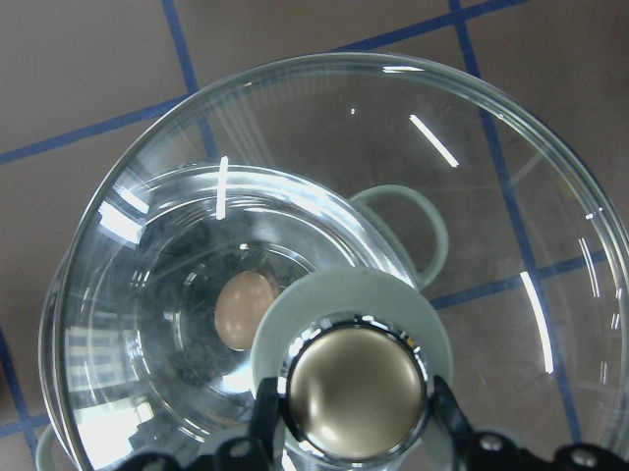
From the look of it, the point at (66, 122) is 41 centimeters from the camera.
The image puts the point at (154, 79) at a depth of 41 centimeters.
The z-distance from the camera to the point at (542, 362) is 41 centimeters.
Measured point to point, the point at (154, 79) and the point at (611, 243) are 38 centimeters apart.
